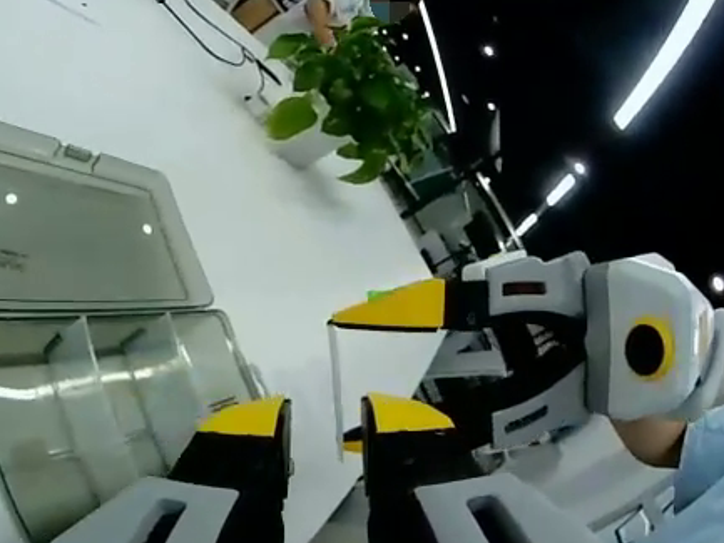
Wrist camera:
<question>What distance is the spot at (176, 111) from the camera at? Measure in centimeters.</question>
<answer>Approximately 34.8 cm</answer>
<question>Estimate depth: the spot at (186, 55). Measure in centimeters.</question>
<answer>Approximately 43.7 cm</answer>
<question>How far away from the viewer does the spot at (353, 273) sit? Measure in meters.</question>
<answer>Approximately 0.657 m</answer>
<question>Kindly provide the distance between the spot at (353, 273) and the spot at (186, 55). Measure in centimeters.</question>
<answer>Approximately 48.7 cm</answer>
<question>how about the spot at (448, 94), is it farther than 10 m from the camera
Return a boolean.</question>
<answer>False</answer>
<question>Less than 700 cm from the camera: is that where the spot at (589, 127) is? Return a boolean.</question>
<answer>True</answer>
